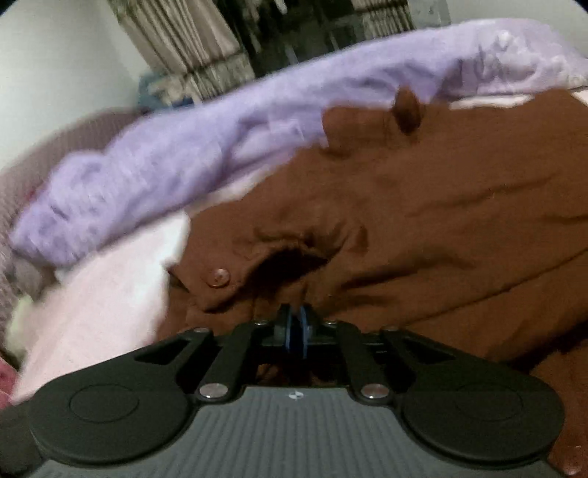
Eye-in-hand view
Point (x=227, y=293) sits 0.15 metres from the camera.
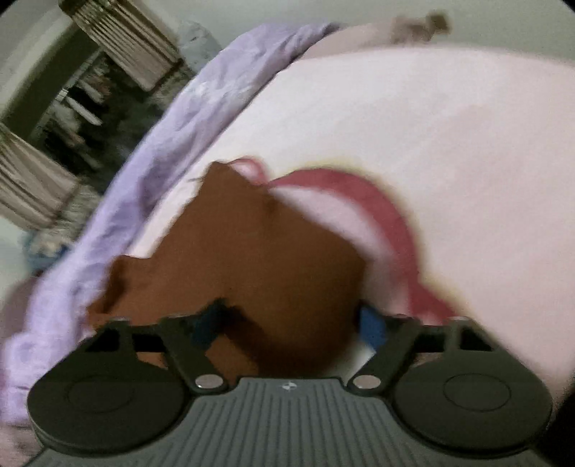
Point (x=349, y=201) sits 0.19 metres from the camera.
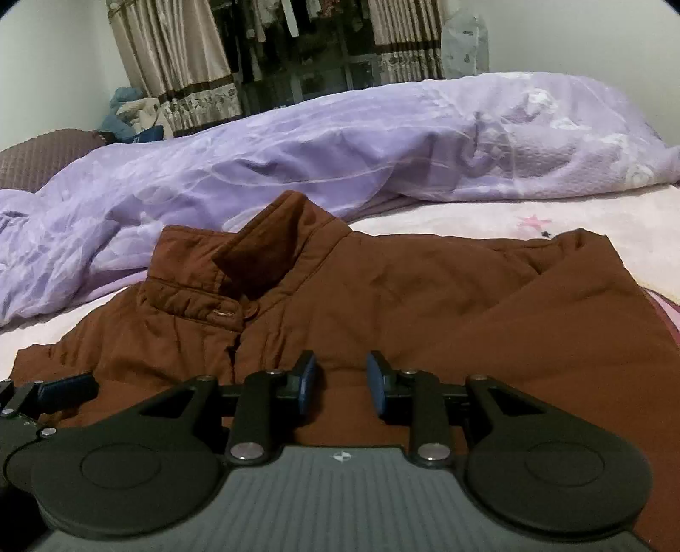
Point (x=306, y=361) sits 0.12 metres from the camera.
